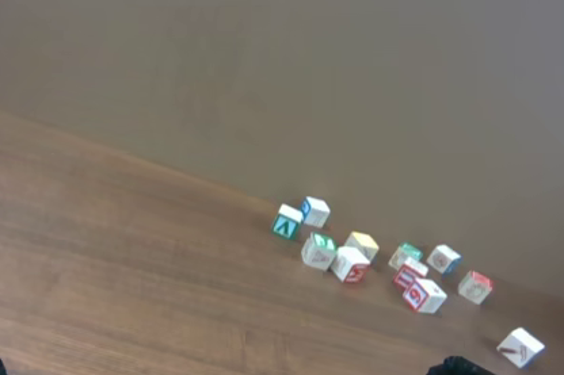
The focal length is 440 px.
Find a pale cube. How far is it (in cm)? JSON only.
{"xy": [350, 266], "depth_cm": 51.4}
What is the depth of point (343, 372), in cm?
39.1
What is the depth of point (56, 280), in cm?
35.7
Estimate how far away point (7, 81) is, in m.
0.570
